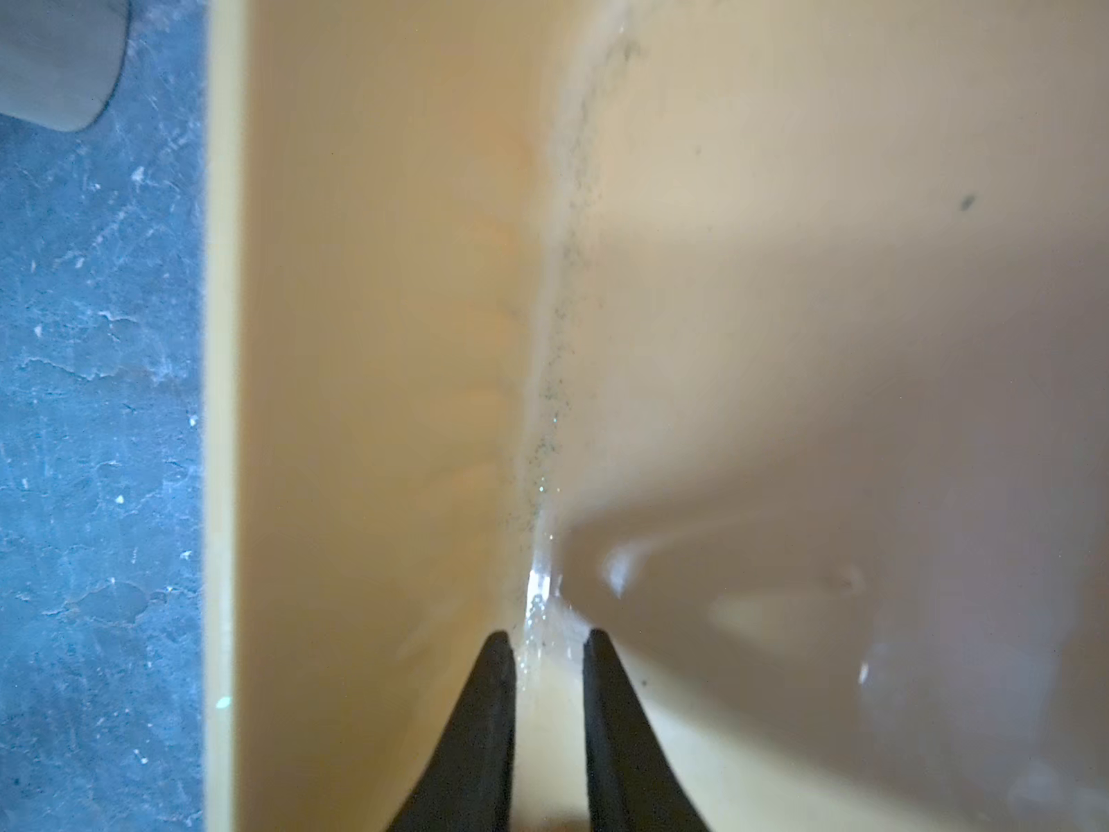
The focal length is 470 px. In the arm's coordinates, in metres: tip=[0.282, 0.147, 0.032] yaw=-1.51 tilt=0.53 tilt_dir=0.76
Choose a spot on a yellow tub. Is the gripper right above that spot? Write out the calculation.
Yellow tub: pixel (717, 319)
Going straight down, the gripper lands at: (582, 624)
Error right in the image ≈ 0.029 m
Error up in the image ≈ 0.067 m
Image right, in the arm's axes = (cos(yaw), sin(yaw)) = (cos(-1.51), sin(-1.51)) = (0.061, -0.998)
Image up, in the arm's axes = (-sin(yaw), cos(yaw)) = (0.998, 0.061)
Move = error right × image right + error up × image up = 0.029 × (0.061, -0.998) + 0.067 × (0.998, 0.061) = (0.069, -0.025) m
Target = tip + move = (0.282, 0.147) + (0.069, -0.025) = (0.351, 0.122) m
Distance to move = √(0.069² + (-0.025)²) = 0.073 m
Lined up (within 0.02 m)? 0.073 ≥ 0.02, so no
